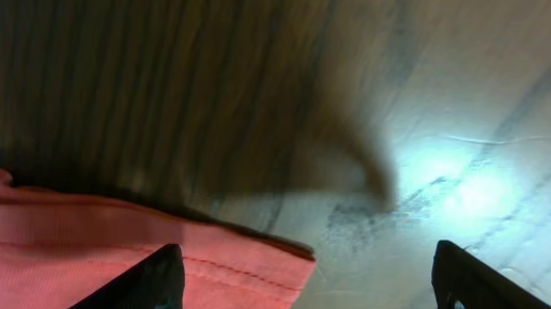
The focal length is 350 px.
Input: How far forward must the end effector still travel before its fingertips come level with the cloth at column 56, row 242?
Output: 1.0 centimetres
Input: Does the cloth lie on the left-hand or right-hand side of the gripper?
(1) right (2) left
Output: 2
